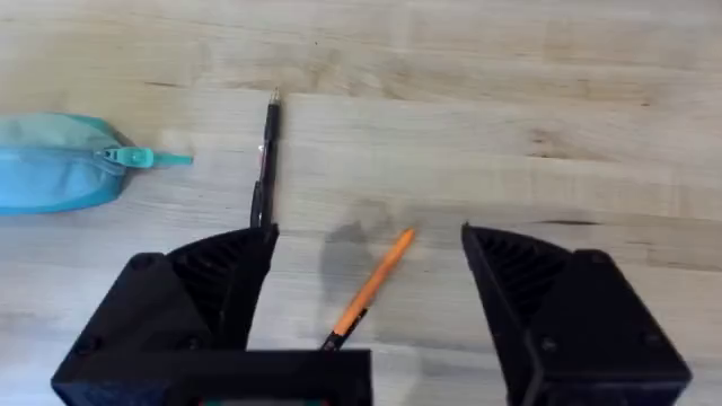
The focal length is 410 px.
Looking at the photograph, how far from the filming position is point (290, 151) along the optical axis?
0.389 meters

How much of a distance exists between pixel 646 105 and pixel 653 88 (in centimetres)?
1.7

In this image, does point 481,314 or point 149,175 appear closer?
point 481,314

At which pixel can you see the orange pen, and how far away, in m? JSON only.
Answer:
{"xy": [372, 281], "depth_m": 0.369}

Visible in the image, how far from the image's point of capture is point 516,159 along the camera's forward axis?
38.0 centimetres

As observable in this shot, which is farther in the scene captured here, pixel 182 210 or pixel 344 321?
pixel 182 210

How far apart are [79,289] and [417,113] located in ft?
1.170

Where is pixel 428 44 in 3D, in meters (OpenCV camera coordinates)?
(0.059, -0.145, 0.394)

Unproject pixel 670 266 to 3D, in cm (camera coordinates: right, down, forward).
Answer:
(27.0, 6.2, 36.5)

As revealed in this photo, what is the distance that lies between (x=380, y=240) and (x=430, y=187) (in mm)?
67

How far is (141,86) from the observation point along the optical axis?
401 mm

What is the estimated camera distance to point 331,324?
37.3 centimetres

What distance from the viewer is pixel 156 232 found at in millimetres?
387

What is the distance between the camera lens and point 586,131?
0.380m

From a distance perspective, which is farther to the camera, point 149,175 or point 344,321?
point 149,175

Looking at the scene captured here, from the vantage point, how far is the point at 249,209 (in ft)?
1.265

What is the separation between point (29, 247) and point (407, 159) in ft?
1.203

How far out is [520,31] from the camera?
1.283 feet

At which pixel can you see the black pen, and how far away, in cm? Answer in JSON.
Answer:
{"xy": [263, 169], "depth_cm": 38.0}
